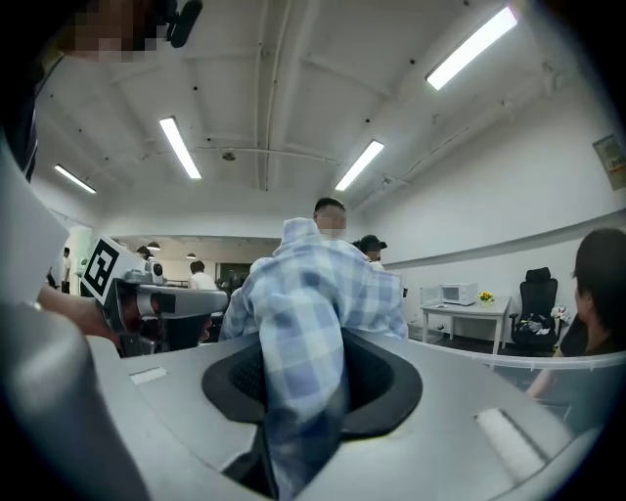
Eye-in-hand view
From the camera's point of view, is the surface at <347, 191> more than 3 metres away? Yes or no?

yes

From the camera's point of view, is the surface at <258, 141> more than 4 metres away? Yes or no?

no

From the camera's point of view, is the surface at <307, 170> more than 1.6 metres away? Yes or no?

yes

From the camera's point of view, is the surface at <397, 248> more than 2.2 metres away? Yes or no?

yes

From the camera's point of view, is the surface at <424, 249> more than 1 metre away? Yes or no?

yes

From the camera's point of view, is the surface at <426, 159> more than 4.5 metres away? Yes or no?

no

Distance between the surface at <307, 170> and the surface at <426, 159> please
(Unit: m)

Straight line: 2.26 metres.

